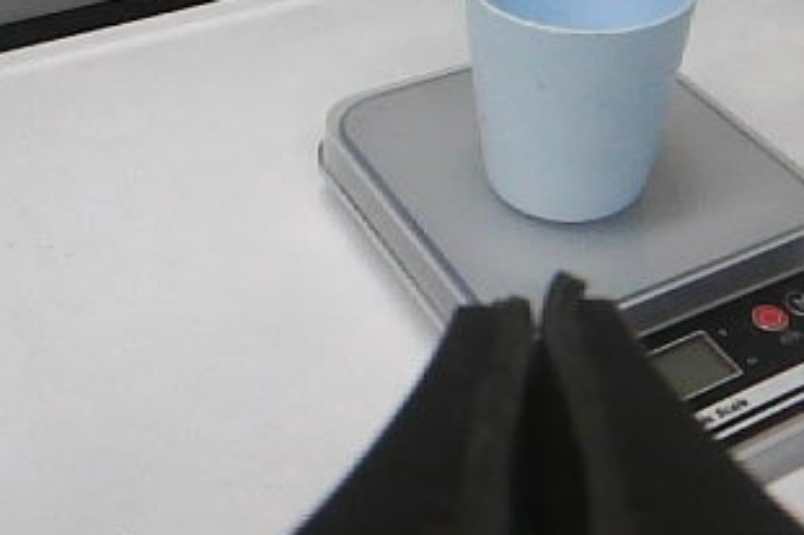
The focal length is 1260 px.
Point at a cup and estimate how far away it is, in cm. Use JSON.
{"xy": [577, 1], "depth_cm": 44.4}
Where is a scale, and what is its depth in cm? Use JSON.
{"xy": [784, 337], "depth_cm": 40.9}
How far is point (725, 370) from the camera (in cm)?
39.6
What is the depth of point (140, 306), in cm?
43.9
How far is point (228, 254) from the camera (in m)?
0.46
